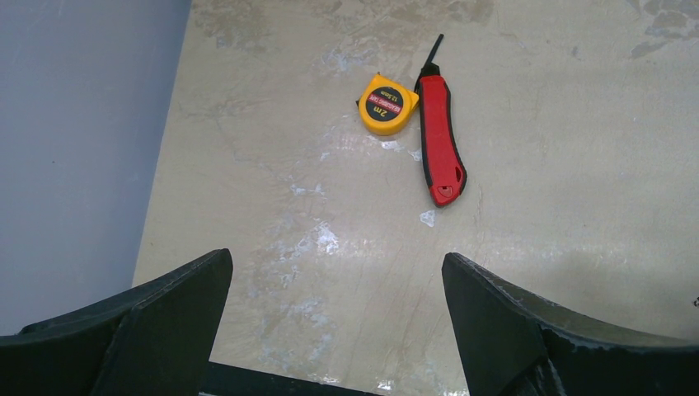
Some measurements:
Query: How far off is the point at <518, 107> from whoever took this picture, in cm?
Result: That's 37 centimetres.
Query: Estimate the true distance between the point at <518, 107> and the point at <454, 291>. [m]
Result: About 0.31 metres.
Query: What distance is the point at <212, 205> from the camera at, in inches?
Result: I'd estimate 17 inches.
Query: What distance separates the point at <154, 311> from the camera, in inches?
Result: Close to 4 inches.
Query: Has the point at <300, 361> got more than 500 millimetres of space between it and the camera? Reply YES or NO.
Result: NO.
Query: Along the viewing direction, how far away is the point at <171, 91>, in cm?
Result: Approximately 46 centimetres.
